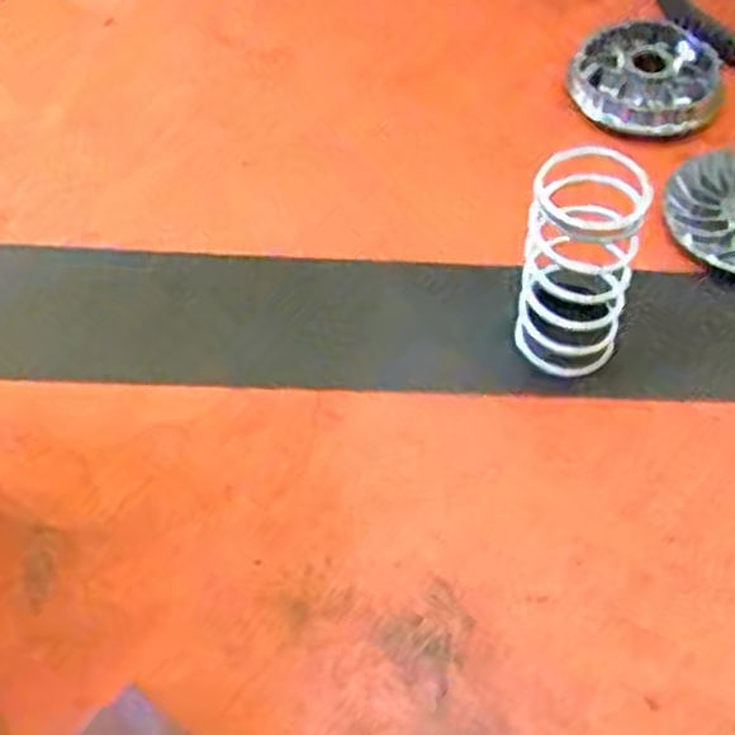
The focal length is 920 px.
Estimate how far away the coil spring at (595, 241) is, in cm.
49.7
